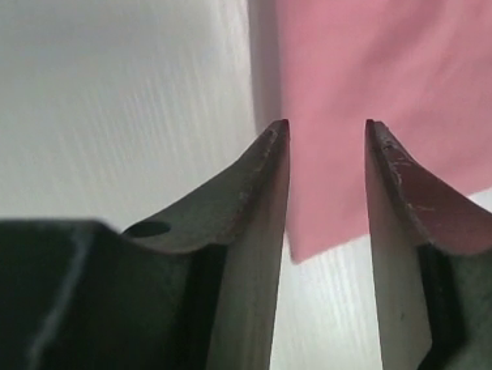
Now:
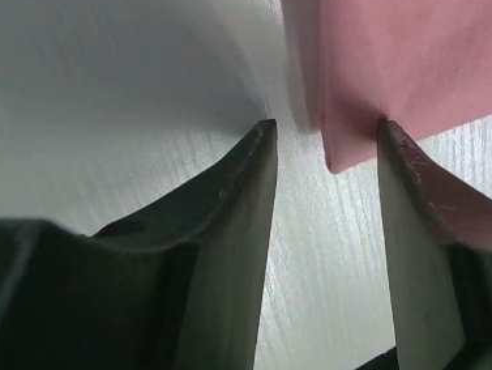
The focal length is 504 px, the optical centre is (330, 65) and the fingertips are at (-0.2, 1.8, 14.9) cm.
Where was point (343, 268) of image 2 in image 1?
[324, 351]
